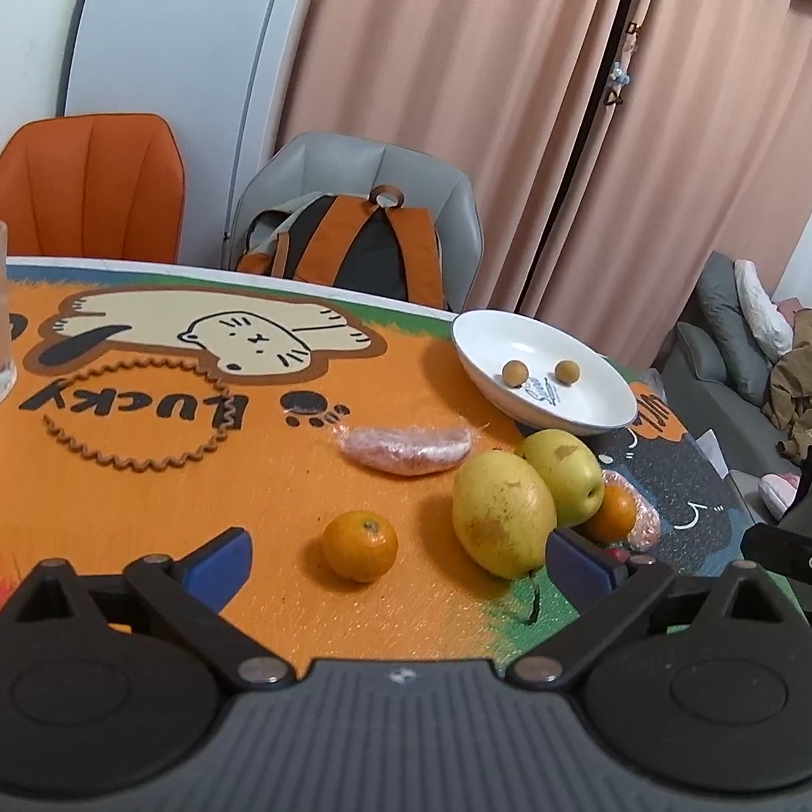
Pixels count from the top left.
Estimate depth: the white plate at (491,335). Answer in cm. Around 49.4 cm.
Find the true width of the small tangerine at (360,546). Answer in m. About 0.039 m across.
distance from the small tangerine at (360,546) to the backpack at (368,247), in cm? Looks like 63.5 cm.
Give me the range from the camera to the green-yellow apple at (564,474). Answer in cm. 28.3 cm.
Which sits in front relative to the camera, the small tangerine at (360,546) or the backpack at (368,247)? Closer: the small tangerine
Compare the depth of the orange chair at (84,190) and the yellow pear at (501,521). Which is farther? I think the orange chair.
